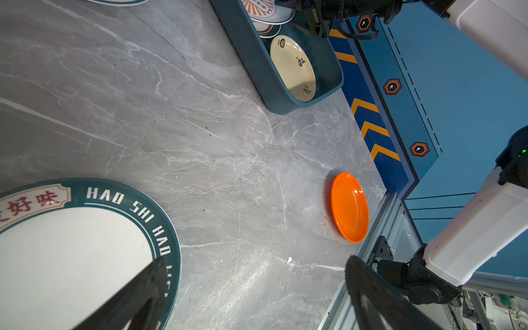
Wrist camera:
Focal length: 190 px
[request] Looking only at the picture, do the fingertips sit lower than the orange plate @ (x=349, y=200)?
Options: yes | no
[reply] yes
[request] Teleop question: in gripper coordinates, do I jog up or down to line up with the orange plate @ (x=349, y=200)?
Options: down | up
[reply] down
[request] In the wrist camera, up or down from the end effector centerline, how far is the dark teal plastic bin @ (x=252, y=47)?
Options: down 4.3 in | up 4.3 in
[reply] up 4.3 in
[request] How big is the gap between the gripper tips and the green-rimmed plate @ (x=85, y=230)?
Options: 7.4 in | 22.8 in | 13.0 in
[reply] 7.4 in
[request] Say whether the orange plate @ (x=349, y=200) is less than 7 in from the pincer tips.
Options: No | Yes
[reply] No
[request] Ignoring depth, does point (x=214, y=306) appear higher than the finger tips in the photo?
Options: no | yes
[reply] no
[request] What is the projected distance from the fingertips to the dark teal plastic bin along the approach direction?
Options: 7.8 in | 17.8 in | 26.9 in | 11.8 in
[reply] 11.8 in
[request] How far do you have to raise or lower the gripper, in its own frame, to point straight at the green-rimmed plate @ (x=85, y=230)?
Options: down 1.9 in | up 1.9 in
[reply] down 1.9 in
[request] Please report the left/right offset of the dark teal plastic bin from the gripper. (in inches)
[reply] left 0.4 in
